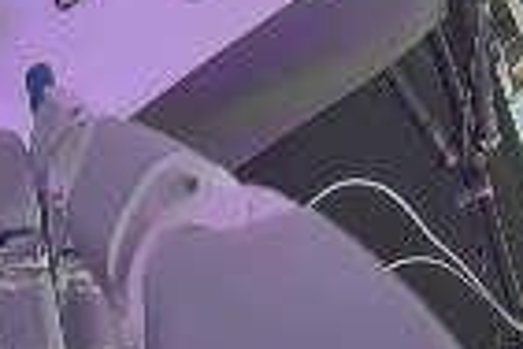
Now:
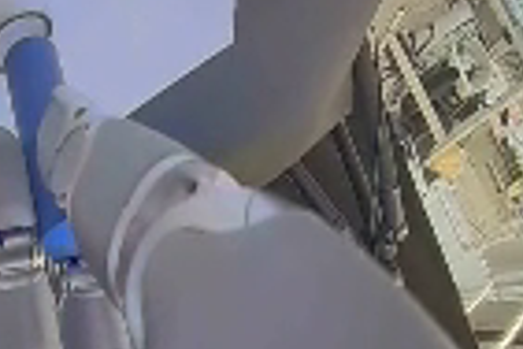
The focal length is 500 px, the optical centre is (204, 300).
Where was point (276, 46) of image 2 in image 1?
out of view
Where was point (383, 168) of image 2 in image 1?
[479, 74]
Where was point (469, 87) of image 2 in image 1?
out of view
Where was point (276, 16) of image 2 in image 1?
out of view
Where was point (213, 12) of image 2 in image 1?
out of view
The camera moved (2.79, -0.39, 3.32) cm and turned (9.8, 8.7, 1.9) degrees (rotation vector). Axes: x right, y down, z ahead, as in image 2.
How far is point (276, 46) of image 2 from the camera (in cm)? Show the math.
Match in image 1: out of view, so can't triangulate
Depth ~ 27.5 cm
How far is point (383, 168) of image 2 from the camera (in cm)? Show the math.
Match in image 1: (479, 74)
Lens distortion: too large to triangulate
Depth ~ 63.6 cm
